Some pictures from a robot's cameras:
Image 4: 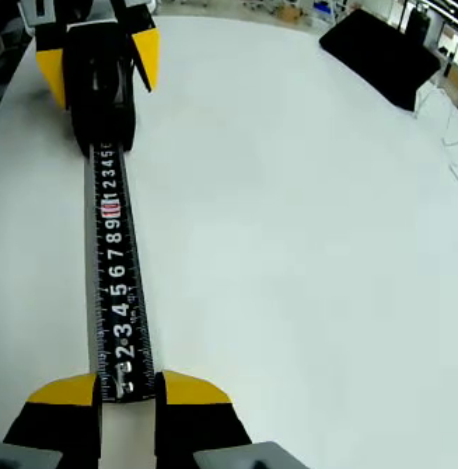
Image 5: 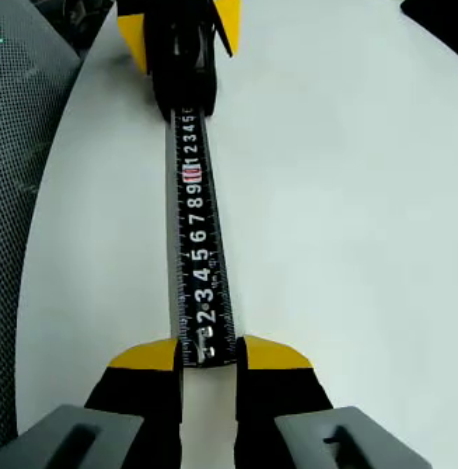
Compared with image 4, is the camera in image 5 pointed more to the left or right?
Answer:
left
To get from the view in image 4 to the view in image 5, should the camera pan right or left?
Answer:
left
